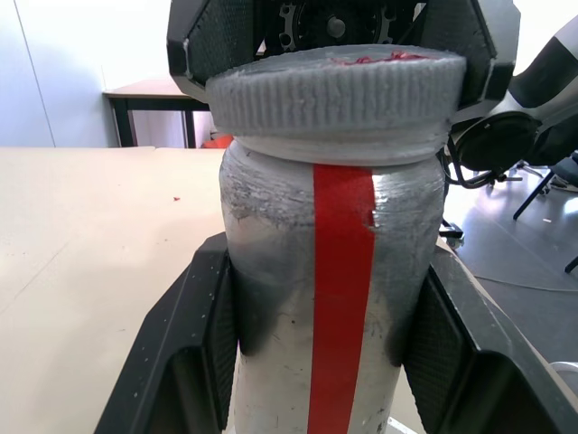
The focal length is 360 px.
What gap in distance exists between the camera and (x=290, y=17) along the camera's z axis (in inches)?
4.43

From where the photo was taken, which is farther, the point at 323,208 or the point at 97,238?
the point at 97,238

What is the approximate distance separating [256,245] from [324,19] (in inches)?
3.45

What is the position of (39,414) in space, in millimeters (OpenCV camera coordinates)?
(-144, 114, 202)

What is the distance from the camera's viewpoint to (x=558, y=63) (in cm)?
26.6

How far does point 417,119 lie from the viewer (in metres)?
0.056

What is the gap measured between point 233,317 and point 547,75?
31.5cm

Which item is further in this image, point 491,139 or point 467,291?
point 491,139

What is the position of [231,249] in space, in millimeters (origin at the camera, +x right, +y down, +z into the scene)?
(-11, 6, 71)

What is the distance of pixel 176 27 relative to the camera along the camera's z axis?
0.061 meters

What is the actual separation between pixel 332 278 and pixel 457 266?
0.096ft

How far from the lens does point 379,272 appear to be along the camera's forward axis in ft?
0.203

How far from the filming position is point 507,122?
285 millimetres

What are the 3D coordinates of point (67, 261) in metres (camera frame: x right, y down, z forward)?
(-0.212, 0.043, 0.338)

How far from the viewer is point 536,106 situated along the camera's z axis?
0.931 ft

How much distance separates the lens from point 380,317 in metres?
0.067

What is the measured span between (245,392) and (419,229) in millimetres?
59

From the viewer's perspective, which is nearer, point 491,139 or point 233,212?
point 233,212

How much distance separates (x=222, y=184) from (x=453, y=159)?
299 mm

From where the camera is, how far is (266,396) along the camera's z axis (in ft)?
0.264
